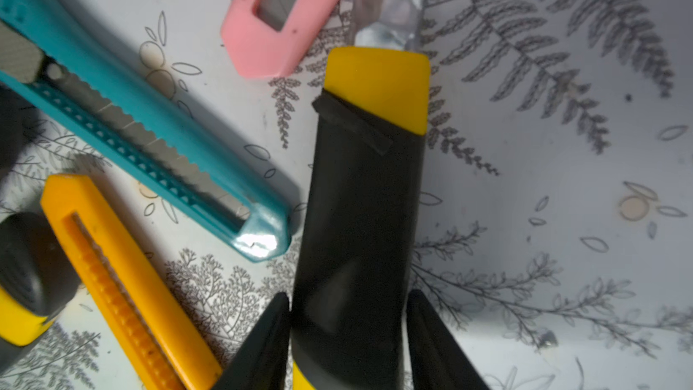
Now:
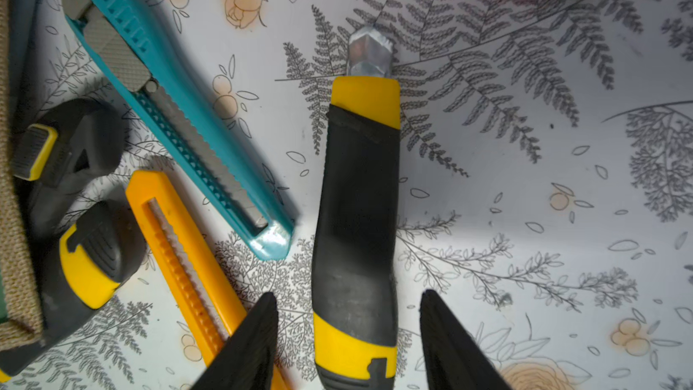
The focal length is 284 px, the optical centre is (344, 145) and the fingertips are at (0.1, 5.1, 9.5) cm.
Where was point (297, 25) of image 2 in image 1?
out of view
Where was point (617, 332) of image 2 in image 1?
out of view
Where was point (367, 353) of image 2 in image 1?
out of view
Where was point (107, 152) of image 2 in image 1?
out of view
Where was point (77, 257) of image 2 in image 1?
out of view
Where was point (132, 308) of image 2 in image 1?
[77, 338]
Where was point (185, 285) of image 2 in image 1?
[127, 318]
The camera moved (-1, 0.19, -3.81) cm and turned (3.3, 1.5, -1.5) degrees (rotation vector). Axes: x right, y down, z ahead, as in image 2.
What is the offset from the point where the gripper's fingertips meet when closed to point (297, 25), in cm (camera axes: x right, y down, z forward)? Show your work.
Match in image 1: out of view, so can't triangulate
Depth by eye ≈ 12.8 cm
Right of the camera ≈ -2.1 cm
Down from the camera ≈ -5.0 cm
Offset = (right, down, depth) − fingertips = (-2.1, -5.0, 12.8) − (0.1, 5.1, 9.5) = (-2.2, -10.1, 3.3) cm
Between the fingers? no
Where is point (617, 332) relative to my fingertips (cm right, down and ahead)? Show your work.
Match in image 1: out of view, so can't triangulate
Depth by eye ≈ 12.7 cm
Right of the camera ≈ 12.2 cm
Down from the camera ≈ 7.8 cm
Offset = (right, down, depth) − fingertips = (12.2, 7.8, 12.7) − (0.1, 5.1, 9.5) = (12.1, 2.7, 3.2) cm
Between the fingers? no
